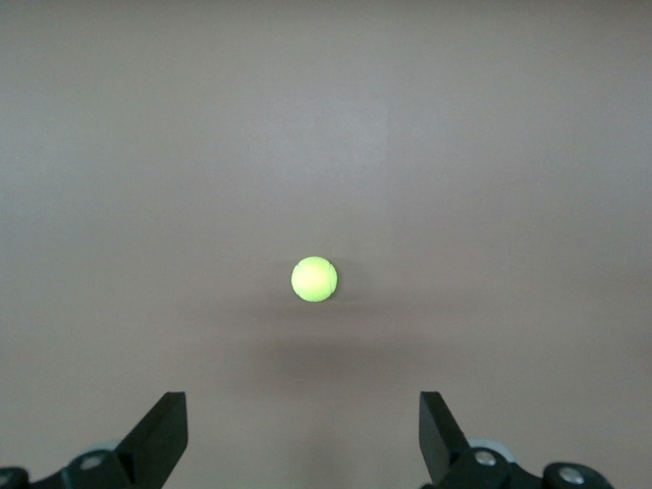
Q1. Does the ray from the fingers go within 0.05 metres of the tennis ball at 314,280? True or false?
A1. True

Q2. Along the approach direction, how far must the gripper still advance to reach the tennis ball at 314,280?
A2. Along where the gripper points, the separation between its tips and the tennis ball at 314,280 is 0.397 metres.

